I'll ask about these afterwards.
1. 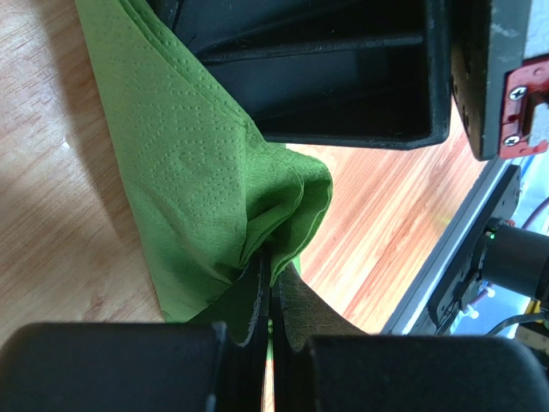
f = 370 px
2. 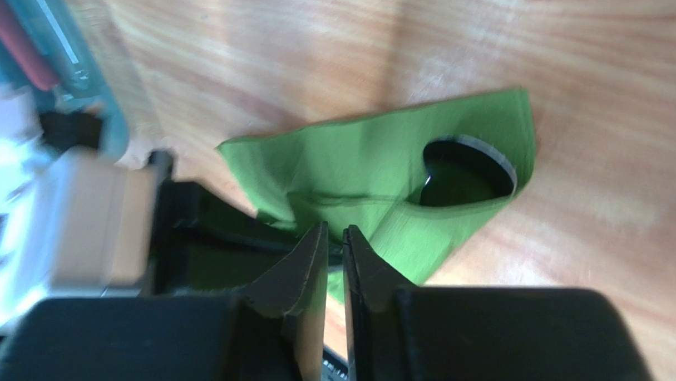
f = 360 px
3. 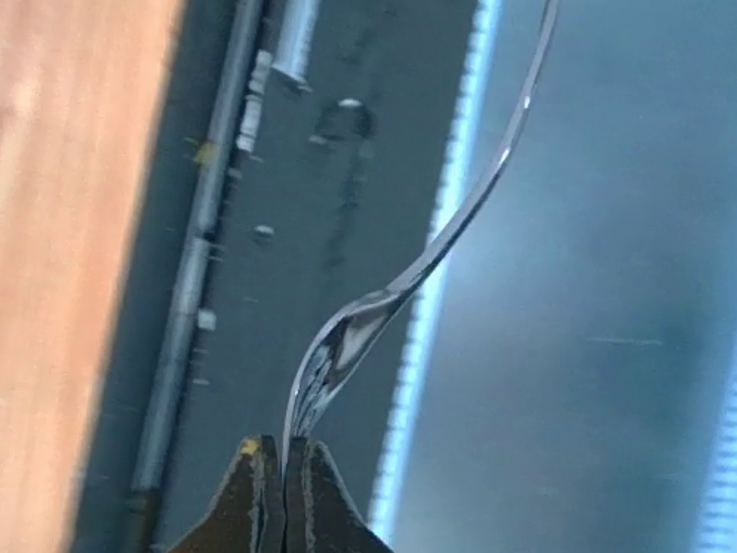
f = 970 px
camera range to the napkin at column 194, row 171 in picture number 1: 10.1 cm.
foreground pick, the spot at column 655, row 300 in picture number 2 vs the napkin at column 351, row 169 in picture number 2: The spot at column 655, row 300 in picture number 2.
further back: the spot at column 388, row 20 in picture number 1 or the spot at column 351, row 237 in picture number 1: The spot at column 351, row 237 in picture number 1.
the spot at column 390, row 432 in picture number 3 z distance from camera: 45.2 cm.
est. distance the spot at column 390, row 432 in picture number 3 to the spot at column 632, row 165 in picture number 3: 23.6 cm.
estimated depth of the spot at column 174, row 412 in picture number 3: 37.4 cm.
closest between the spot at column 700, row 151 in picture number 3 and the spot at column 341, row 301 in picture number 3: The spot at column 341, row 301 in picture number 3.
